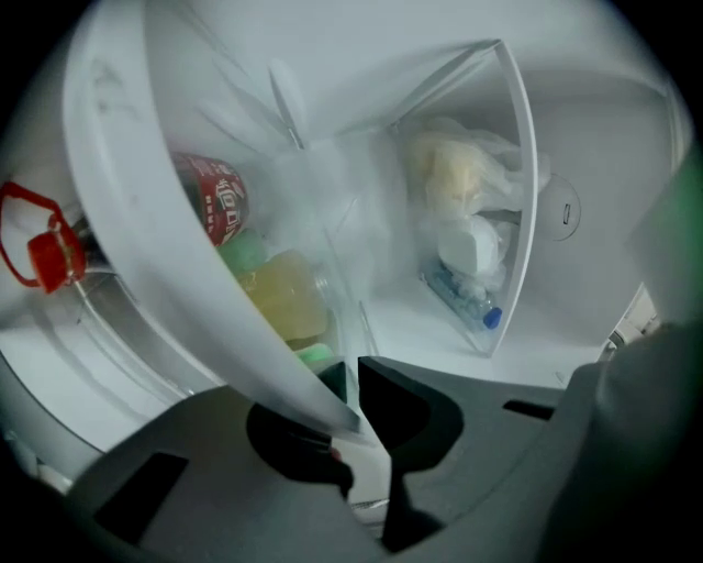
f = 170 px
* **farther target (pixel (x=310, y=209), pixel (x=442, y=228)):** Pixel (x=310, y=209)
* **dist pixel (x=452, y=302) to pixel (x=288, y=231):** 38.8 centimetres
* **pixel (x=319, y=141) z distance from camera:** 25.7 centimetres
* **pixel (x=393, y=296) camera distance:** 43.8 centimetres
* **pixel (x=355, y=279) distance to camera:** 42.2 centimetres
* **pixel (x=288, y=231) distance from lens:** 33.4 centimetres
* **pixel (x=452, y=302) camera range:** 33.2 centimetres
